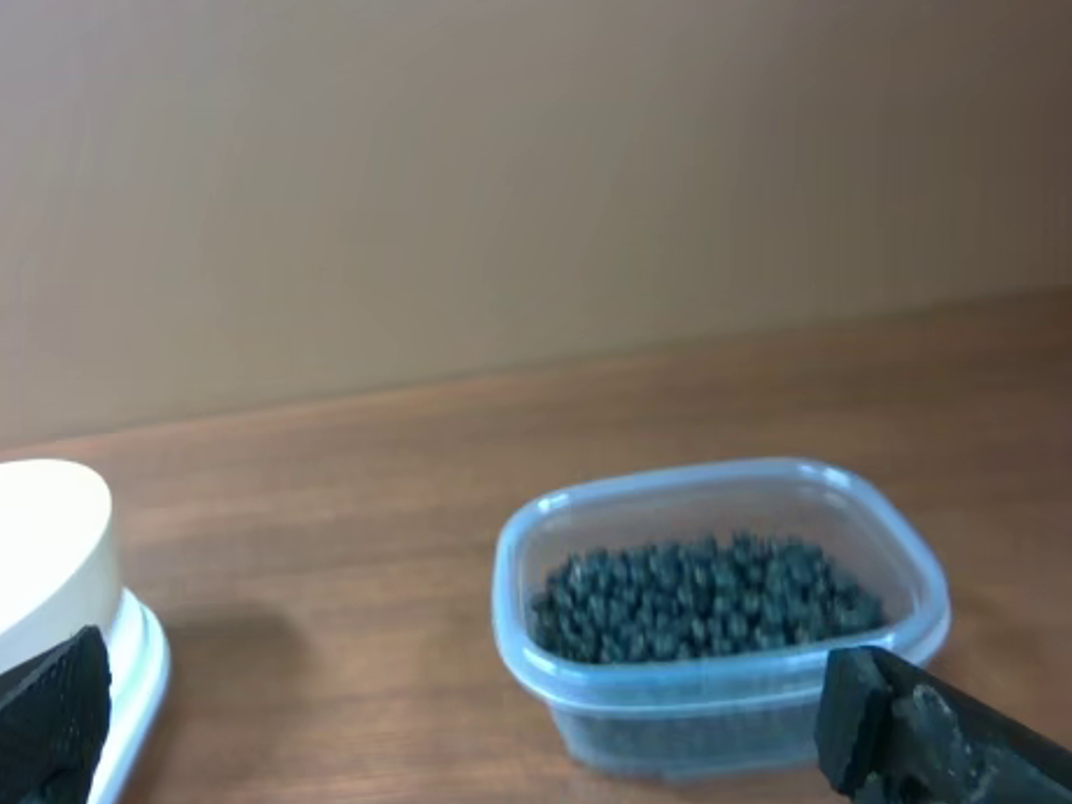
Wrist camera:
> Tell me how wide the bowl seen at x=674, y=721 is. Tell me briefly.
Just about 156 mm.
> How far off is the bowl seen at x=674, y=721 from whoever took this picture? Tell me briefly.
259 mm or so.
